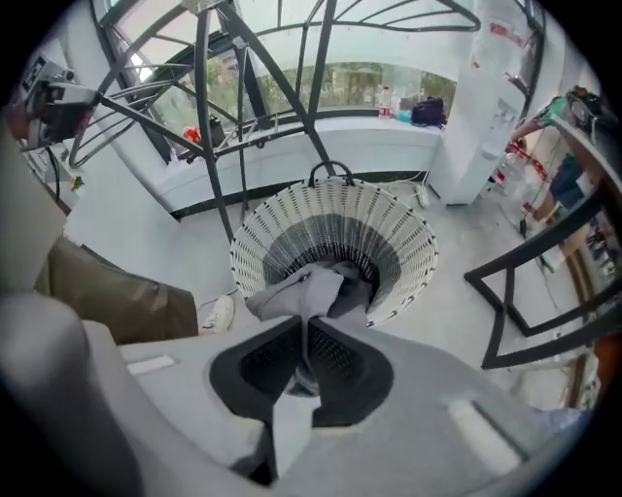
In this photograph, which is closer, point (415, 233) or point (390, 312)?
point (390, 312)

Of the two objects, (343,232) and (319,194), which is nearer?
(319,194)

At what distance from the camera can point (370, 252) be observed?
51.2 centimetres

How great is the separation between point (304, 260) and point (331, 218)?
219 millimetres

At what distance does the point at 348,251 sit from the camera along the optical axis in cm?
59.3

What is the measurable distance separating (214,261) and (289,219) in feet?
2.141

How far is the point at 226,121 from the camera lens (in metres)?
0.845

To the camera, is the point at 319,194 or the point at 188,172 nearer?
the point at 319,194

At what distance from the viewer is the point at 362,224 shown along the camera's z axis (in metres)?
0.455

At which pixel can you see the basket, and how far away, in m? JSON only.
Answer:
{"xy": [393, 227], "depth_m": 0.359}

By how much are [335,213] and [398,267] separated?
25.9 cm

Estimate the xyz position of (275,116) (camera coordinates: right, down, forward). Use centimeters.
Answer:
(-14.6, -56.3, 50.9)

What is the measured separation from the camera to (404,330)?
491mm

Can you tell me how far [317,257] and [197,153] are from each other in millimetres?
555

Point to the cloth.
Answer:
(306,290)

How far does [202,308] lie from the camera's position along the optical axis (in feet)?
2.228

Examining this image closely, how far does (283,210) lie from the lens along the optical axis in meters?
0.429

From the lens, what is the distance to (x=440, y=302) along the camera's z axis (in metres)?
0.510

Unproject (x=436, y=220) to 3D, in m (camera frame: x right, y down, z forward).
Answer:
(0.782, -0.154, 0.724)
